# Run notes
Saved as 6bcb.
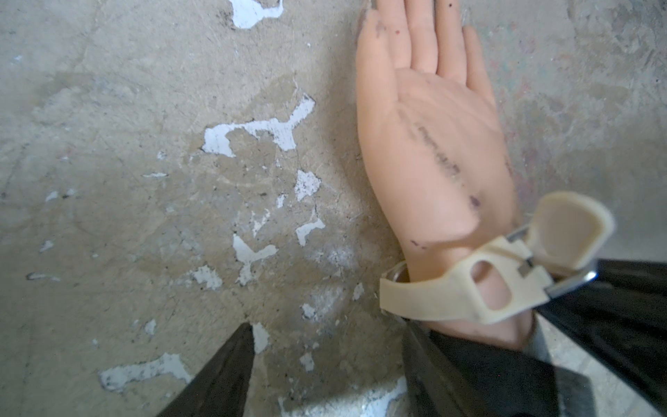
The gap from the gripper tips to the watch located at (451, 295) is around 1.9 inches.
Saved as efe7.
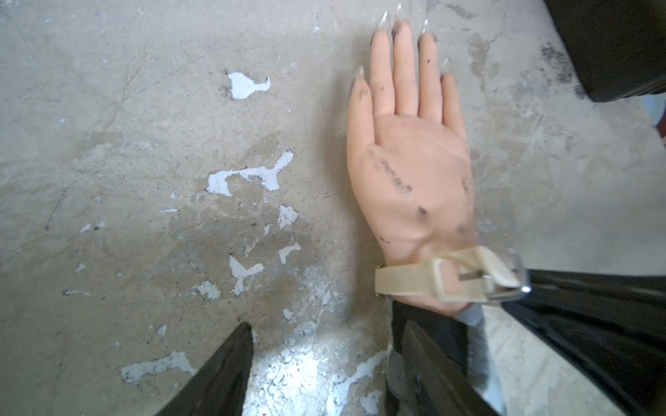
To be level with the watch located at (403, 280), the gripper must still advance 1.2 inches.
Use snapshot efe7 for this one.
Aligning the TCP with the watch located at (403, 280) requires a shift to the right.
